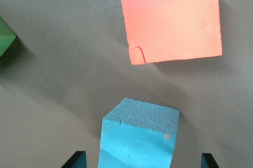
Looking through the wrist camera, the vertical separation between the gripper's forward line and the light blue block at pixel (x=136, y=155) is 0.011 meters up.
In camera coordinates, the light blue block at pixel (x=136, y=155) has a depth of 0.152 meters.
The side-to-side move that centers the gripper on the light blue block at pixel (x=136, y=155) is 0.005 meters left.
